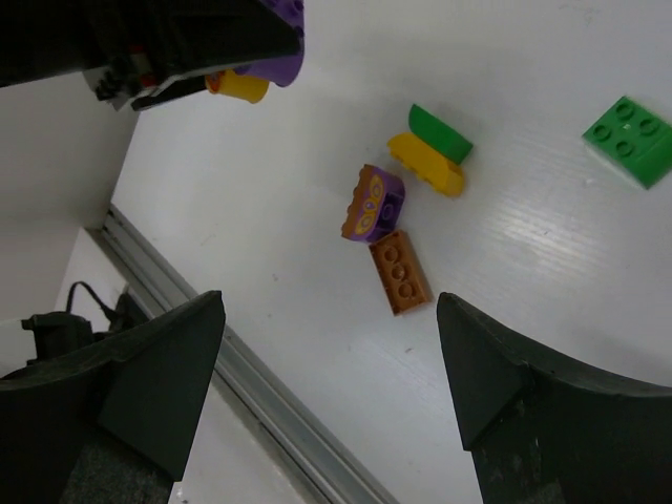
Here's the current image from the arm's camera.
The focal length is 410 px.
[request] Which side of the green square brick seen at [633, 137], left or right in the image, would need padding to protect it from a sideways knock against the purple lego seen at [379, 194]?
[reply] left
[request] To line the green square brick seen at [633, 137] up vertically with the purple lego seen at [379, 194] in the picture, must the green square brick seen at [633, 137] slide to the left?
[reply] yes
